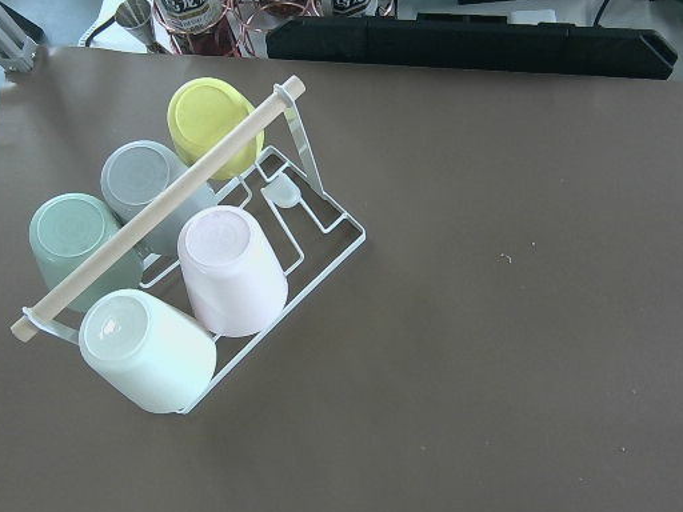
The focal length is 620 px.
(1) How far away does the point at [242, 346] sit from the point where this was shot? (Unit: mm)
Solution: 546
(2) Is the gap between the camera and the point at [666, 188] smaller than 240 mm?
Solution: no
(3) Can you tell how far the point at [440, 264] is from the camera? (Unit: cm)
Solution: 55.4
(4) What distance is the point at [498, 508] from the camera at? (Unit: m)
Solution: 0.490
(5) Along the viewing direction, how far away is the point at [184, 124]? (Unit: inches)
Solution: 17.3
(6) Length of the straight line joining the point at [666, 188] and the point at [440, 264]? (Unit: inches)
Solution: 8.4
